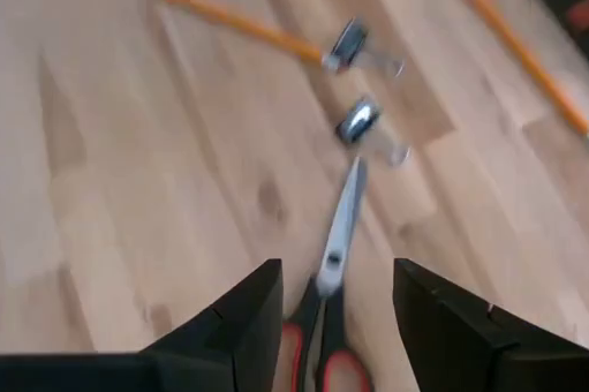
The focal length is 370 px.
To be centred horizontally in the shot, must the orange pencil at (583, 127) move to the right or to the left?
Left.

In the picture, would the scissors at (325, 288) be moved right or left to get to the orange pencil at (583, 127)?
Right.

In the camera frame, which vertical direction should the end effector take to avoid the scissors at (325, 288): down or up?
Up.

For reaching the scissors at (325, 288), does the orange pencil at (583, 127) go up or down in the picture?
Down.

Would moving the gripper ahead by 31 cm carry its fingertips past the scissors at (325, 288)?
Yep.

